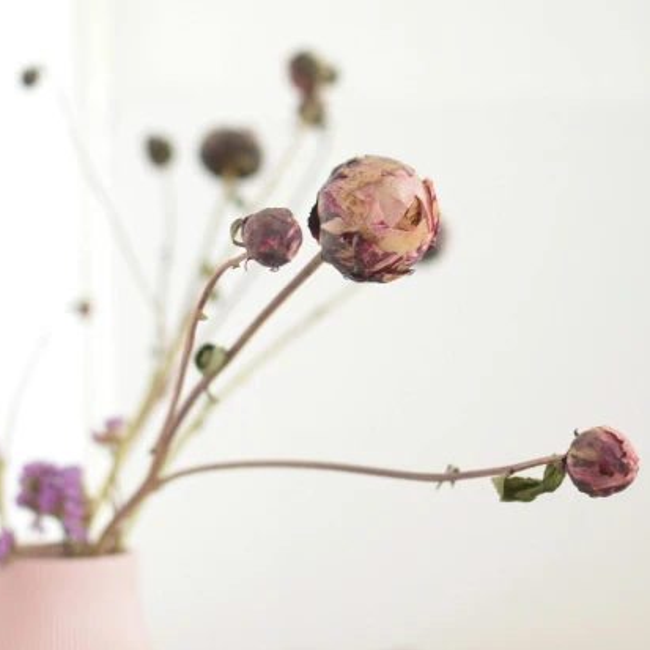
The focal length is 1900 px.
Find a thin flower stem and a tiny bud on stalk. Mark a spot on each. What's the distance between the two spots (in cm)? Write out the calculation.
Thin flower stem: at (361, 471), depth ≈ 71.0 cm
Tiny bud on stalk: at (601, 461), depth ≈ 65.1 cm
Difference in the image plane ≈ 7.8 cm
Depth difference = 71.0 - 65.1 = 5.9 cm
Total distance = √(difference in the image plane² + depth difference²) = √(7.8² + 5.9²) = 9.8 cm
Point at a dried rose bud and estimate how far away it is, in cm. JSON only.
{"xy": [375, 219], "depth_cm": 60.8}
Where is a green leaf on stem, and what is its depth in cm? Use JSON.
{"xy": [529, 483], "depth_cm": 68.2}
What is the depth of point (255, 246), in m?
0.635
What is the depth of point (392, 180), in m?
0.611
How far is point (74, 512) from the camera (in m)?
0.866
